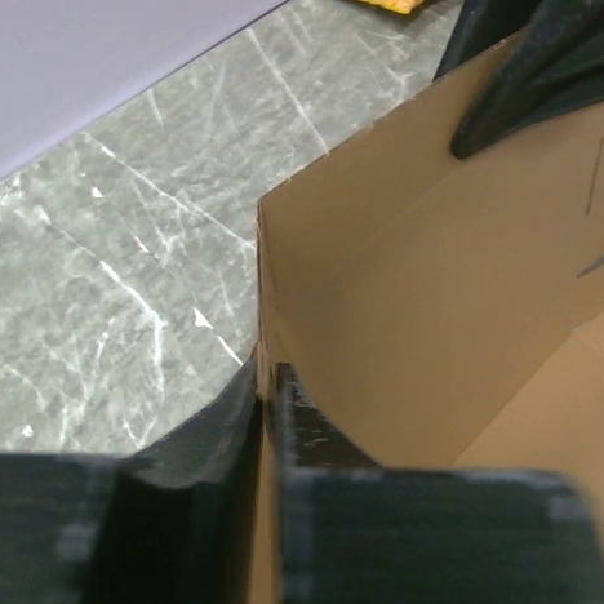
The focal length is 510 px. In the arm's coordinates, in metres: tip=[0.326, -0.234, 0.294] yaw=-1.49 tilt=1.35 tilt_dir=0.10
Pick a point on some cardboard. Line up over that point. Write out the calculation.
Cardboard: pixel (411, 257)
Spot straight below the gripper: (309, 496)
Offset right in the image ≈ 0.051 m
Offset up in the image ≈ 0.061 m
Image right, in the arm's axes = (cos(yaw), sin(yaw)) = (cos(-1.49), sin(-1.49)) = (0.081, -0.997)
Image up, in the arm's axes = (-sin(yaw), cos(yaw)) = (0.997, 0.081)
Move = offset right × image right + offset up × image up = 0.051 × (0.081, -0.997) + 0.061 × (0.997, 0.081) = (0.065, -0.046) m
Target = tip + move = (0.326, -0.234) + (0.065, -0.046) = (0.391, -0.280) m
Length of the move = √(0.065² + (-0.046)²) = 0.080 m
Lined up to begin with (within 0.02 m)? 0.080 ≥ 0.02, so no
